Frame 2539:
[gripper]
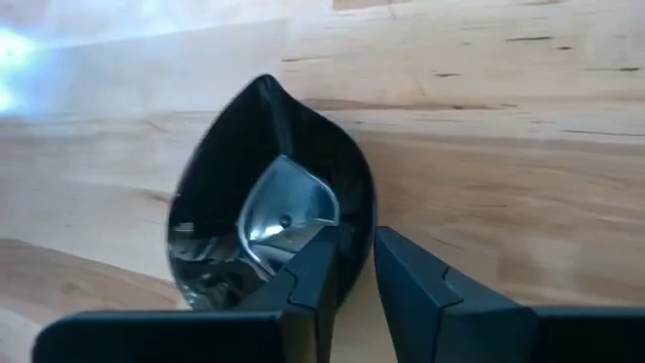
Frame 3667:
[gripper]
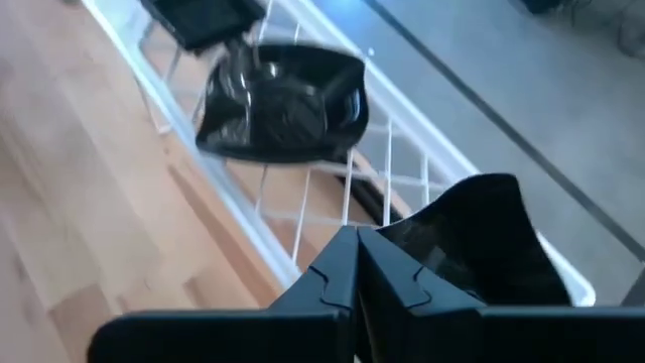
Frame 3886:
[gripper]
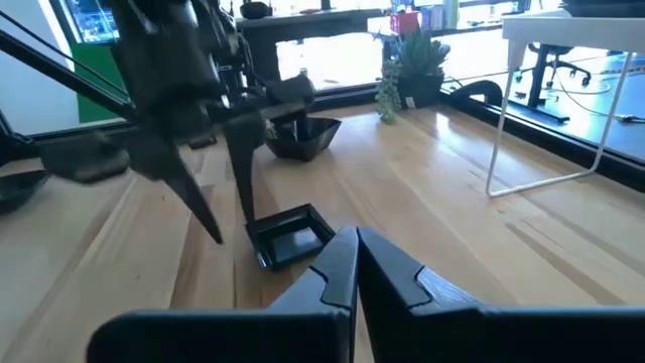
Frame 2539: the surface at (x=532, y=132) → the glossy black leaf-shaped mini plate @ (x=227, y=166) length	11 centimeters
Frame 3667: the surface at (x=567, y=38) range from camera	227 centimeters
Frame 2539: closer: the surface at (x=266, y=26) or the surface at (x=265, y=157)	the surface at (x=265, y=157)
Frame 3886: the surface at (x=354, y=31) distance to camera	108 centimeters
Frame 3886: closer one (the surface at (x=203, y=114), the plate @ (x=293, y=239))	the surface at (x=203, y=114)
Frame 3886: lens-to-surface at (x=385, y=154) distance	42 centimeters
